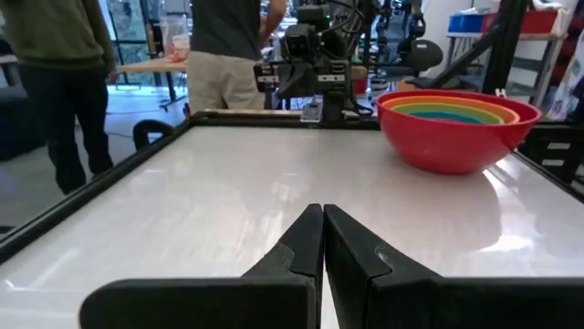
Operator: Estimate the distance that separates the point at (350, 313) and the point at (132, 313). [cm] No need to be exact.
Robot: 5 cm
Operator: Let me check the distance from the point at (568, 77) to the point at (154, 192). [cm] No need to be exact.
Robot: 401 cm
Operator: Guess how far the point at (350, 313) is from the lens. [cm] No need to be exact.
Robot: 7 cm
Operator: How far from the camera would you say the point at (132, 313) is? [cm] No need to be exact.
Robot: 4 cm
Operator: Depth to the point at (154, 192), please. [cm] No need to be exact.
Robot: 45 cm
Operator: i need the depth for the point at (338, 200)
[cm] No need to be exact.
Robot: 43 cm
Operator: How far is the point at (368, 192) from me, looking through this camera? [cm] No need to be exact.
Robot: 45 cm
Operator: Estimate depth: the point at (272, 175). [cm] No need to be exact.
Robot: 51 cm
